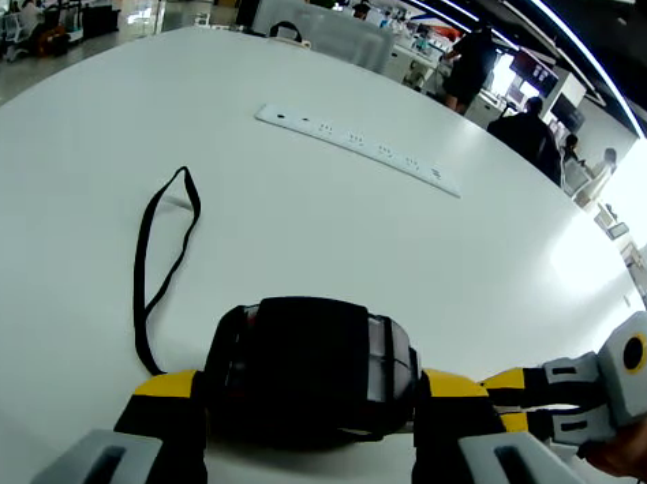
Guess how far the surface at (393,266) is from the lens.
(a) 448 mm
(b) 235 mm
b

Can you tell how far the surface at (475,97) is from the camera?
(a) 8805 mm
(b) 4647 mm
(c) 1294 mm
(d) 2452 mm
d

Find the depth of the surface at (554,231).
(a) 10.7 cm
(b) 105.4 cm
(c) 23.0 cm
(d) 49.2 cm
d

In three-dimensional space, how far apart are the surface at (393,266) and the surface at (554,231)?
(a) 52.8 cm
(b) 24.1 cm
a

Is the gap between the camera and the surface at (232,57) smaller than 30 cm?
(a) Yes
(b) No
b

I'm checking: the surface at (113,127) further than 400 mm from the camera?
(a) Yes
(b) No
b

